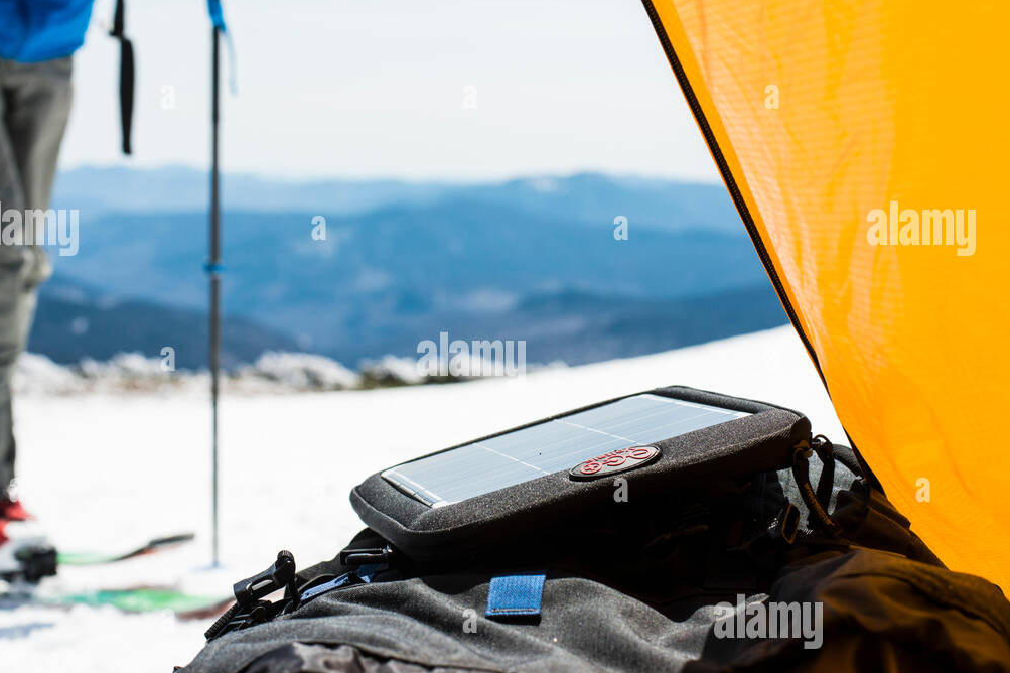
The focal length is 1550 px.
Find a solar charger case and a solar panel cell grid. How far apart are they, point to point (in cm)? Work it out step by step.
Solar charger case: pixel (574, 469), depth ~ 72.7 cm
Solar panel cell grid: pixel (549, 446), depth ~ 79.7 cm
Offset across the image ~ 1.2 cm
Depth offset = 79.7 - 72.7 = 7.0 cm
Straight-line distance = sqrt(offset across the image**2 + depth offset**2) = sqrt(1.2**2 + 7.0**2) = 7.1 cm
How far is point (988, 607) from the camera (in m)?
0.633
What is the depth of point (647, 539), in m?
0.715
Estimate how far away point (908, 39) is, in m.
0.701
